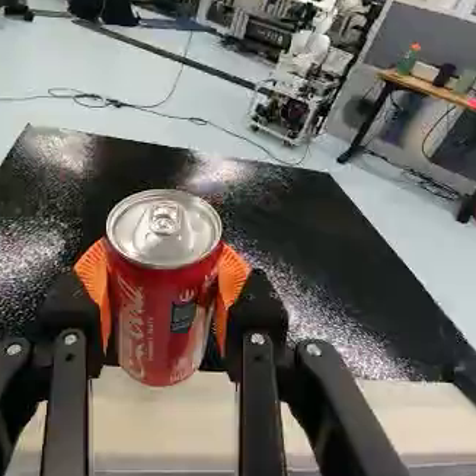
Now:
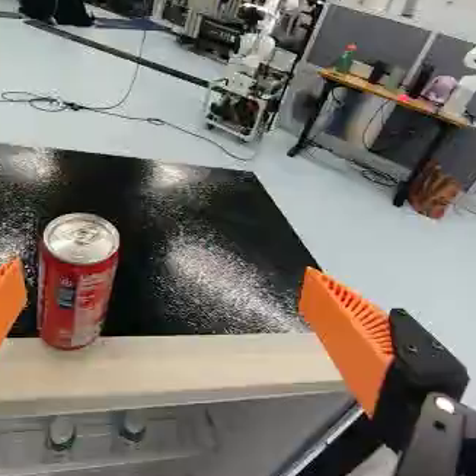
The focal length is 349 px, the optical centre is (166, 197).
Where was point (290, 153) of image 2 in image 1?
[340, 160]
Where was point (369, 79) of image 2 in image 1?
[434, 82]
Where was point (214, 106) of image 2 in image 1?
[260, 108]
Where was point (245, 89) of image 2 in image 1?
[294, 90]
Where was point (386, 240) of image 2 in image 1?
[449, 259]
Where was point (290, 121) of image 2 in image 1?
[340, 126]
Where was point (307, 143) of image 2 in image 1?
[360, 149]
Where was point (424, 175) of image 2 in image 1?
out of view
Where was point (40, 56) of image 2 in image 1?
[86, 54]
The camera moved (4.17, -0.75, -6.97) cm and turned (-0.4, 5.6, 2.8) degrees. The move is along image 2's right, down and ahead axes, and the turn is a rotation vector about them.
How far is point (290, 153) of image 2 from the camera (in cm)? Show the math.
Same point in image 1: (340, 160)
Lens distortion: small
Corrected for the turn = (340, 160) rotated by (0.4, -5.6, -2.8) degrees = (297, 152)
Shift in x = 297 - 290 = 7 px, too small to triangulate
Estimated depth ≈ 305.6 cm
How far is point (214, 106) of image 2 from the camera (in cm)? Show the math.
Same point in image 1: (260, 108)
Lens distortion: small
Corrected for the turn = (260, 108) rotated by (0.4, -5.6, -2.8) degrees = (220, 104)
Shift in x = 220 - 214 = 6 px, too small to triangulate
Estimated depth ≈ 308.8 cm
